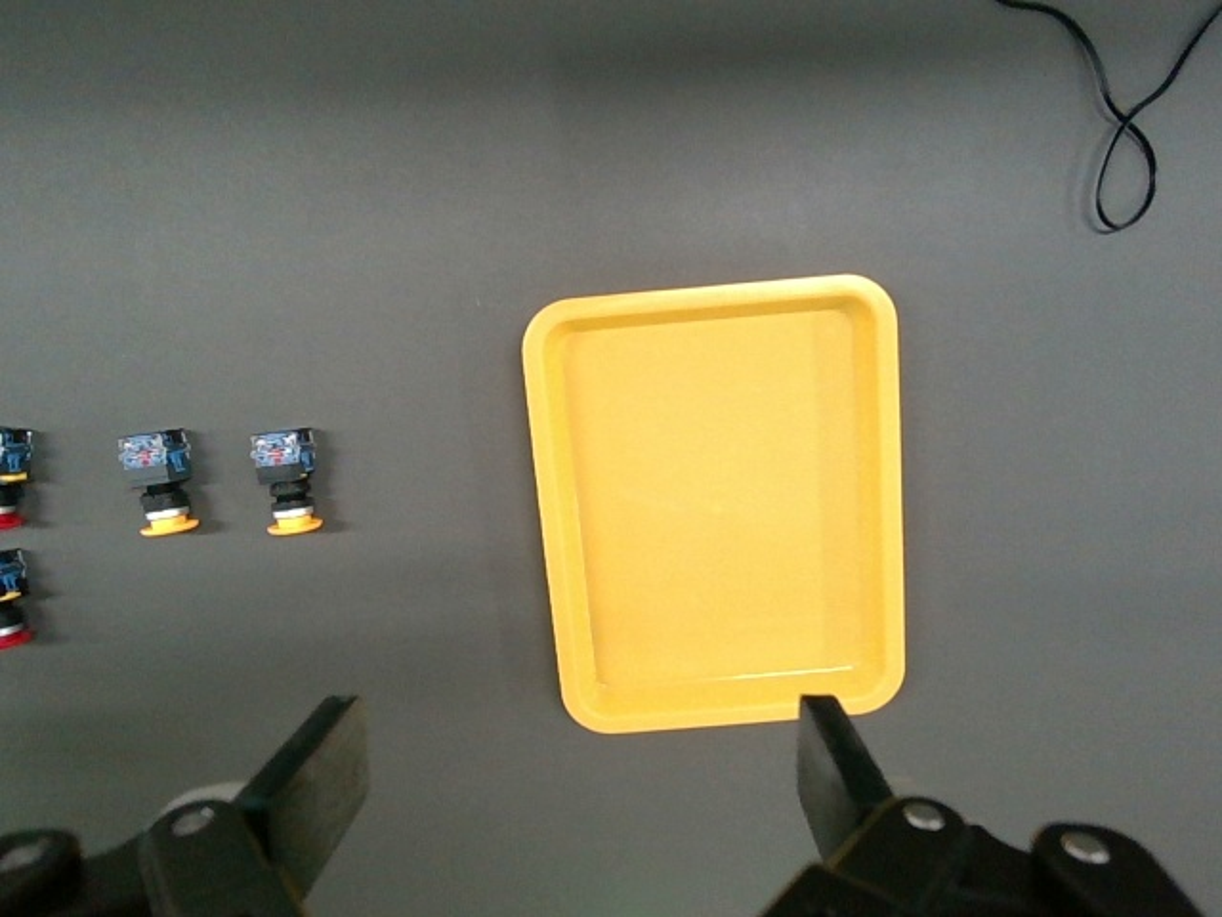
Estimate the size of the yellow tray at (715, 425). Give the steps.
True size ≈ 33.1 cm
Edges: (705, 289), (741, 721)
Size in the image = √((741 - 705)² + (721 - 289)²) = 433 px
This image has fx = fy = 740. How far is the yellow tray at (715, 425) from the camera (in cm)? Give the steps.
Distance from the camera = focal length · true size / size in the image = 740 · 33.1 / 433 = 56.6 cm
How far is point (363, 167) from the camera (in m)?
0.54
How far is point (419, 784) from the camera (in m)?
0.62
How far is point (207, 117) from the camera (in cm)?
53.2
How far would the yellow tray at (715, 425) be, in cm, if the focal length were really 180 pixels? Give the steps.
Distance from the camera = focal length · true size / size in the image = 180 · 33.1 / 433 = 13.8 cm
